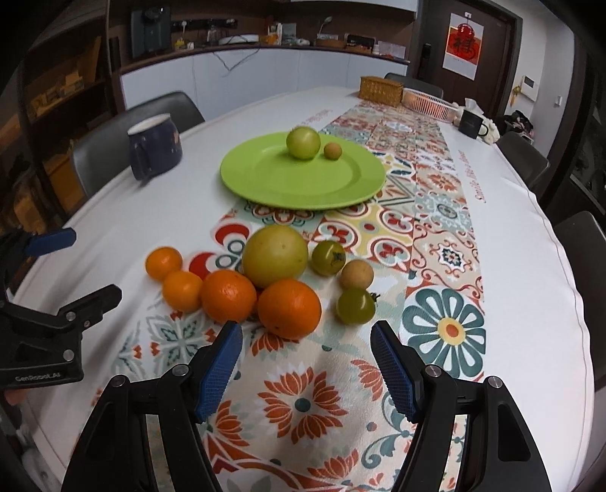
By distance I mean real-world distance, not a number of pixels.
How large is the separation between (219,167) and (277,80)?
1.549 metres

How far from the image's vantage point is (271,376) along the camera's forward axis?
0.143 metres

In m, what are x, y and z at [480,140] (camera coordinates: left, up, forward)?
(-0.686, 0.473, 0.636)

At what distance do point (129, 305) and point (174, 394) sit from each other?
6.24 inches

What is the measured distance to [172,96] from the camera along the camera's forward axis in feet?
1.362

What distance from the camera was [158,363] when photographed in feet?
0.452

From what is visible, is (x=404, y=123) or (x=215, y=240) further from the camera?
(x=404, y=123)

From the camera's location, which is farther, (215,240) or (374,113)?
(374,113)

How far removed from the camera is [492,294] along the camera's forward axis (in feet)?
0.630

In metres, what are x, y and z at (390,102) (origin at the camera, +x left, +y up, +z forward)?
(-0.320, 0.601, 0.698)

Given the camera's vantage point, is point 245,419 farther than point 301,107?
No

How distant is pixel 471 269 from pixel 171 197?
37.8 cm

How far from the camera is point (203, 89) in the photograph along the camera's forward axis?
849 millimetres

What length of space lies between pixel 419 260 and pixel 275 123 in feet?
1.402

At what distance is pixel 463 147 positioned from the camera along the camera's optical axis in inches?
19.85

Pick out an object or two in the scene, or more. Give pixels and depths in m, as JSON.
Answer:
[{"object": "green apple", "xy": [303, 142], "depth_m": 0.292}, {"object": "large yellow-green fruit", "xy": [275, 254], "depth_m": 0.156}, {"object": "small brown fruit", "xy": [332, 150], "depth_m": 0.312}, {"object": "green plate", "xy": [265, 181], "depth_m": 0.278}, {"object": "black mug", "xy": [472, 123], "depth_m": 0.581}, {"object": "wicker box", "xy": [381, 91], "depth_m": 0.675}]

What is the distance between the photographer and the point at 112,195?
0.902ft

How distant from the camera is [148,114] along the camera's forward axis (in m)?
0.376
